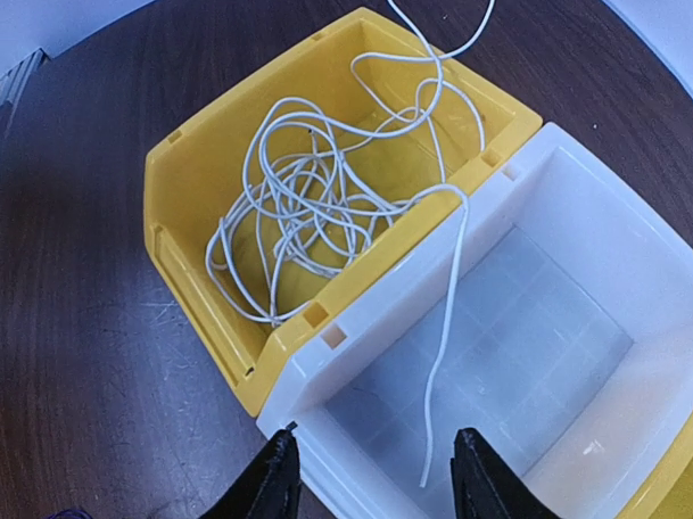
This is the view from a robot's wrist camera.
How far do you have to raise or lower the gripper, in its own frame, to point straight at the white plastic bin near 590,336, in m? down 0.033 meters
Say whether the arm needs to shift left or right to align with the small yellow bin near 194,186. left
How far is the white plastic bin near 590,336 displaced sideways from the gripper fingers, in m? right 0.119 meters
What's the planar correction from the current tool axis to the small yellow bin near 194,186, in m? left 0.092 meters, up 0.041 meters
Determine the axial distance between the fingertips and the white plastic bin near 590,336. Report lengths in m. 0.086 meters
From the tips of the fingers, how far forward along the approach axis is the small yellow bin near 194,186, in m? 0.116 meters
